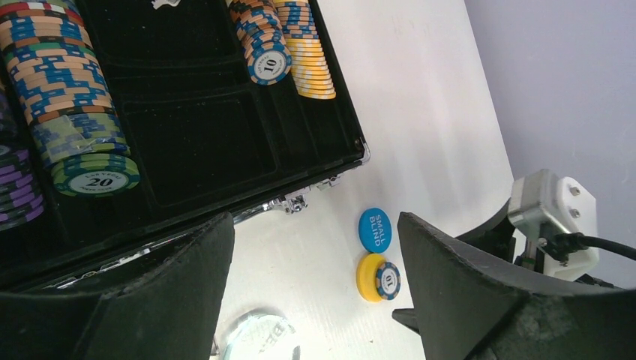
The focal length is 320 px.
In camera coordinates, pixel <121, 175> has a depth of 17.9 centimetres.
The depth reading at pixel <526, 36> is 64.0 centimetres.
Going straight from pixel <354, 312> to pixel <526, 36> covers 65.2 centimetres.
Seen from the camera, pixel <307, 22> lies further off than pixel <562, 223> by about 10.4 centimetres.
